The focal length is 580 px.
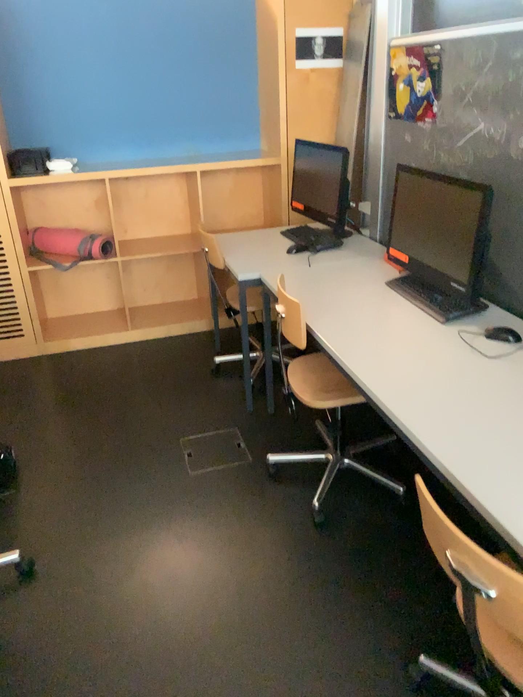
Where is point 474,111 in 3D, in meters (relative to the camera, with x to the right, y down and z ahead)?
(0.78, -0.84, 2.11)

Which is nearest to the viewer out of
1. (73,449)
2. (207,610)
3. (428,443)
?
(428,443)

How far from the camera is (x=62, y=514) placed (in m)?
2.27

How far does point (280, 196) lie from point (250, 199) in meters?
0.28

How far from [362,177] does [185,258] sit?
1.35 metres

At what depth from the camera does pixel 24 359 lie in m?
3.59

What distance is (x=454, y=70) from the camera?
2193mm

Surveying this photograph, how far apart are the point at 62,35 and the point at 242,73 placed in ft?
3.65

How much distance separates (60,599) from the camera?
6.22ft

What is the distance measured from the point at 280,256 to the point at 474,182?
103cm

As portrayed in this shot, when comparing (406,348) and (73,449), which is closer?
(406,348)

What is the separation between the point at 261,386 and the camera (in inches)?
112

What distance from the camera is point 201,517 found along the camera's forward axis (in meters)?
2.23

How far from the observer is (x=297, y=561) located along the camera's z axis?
2.01 m

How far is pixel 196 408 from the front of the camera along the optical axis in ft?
9.83

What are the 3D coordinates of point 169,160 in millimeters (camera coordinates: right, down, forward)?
(-604, -1190, 3822)

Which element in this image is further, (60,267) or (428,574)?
(60,267)

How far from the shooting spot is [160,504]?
2.32m

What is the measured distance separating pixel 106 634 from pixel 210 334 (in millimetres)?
2194

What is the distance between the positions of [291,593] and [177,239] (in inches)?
99.9

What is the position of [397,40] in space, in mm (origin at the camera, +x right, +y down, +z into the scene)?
(592, -1294, 2496)

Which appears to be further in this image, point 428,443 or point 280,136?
point 280,136

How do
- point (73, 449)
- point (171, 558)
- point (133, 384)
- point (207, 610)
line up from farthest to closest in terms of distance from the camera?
1. point (133, 384)
2. point (73, 449)
3. point (171, 558)
4. point (207, 610)
